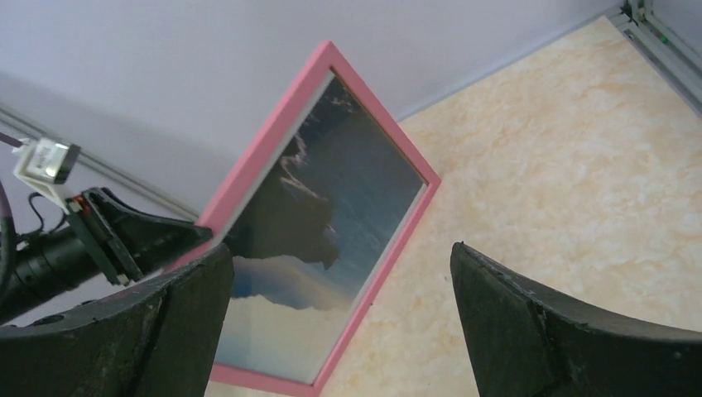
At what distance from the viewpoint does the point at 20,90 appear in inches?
30.79

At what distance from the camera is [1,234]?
31.6 centimetres

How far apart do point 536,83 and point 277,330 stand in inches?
24.03

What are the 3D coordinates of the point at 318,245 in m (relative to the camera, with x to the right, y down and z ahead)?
(-0.048, 0.064, 0.518)

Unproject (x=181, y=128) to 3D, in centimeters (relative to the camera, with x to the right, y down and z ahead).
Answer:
(-41.6, -17.8, 87.3)

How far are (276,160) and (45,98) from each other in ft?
2.365

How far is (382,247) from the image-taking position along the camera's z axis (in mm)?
609

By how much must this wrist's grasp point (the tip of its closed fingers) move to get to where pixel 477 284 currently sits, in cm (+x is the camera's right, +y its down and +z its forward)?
(4.6, 0.7, -3.1)

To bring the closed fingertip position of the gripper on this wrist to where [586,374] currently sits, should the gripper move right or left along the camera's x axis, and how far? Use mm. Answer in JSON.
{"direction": "right", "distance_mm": 47}

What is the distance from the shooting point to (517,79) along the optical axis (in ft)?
2.217

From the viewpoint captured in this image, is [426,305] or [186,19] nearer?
[426,305]

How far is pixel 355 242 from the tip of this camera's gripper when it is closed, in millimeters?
420

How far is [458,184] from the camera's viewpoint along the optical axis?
0.634m

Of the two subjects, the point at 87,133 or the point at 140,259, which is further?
the point at 87,133

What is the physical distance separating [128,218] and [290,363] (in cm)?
32.1

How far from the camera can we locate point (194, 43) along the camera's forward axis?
70.5cm

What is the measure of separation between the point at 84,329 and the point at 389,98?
0.794m

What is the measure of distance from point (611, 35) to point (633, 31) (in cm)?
3.3

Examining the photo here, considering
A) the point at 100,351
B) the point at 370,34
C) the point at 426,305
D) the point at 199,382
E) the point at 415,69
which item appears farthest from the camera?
the point at 415,69

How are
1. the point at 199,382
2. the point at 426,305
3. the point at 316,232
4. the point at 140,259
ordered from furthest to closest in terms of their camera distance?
1. the point at 426,305
2. the point at 316,232
3. the point at 140,259
4. the point at 199,382

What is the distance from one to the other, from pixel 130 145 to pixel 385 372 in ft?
2.730

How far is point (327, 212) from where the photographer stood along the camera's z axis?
51.6cm

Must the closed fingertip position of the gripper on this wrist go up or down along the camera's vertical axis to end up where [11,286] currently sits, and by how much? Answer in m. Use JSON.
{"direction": "down", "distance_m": 0.056}

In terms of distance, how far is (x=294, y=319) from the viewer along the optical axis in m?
0.522

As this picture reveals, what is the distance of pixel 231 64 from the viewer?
74.0cm

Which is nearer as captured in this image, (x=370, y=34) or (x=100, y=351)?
(x=100, y=351)

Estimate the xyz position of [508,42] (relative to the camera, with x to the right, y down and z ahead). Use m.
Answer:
(0.311, -0.313, 0.701)
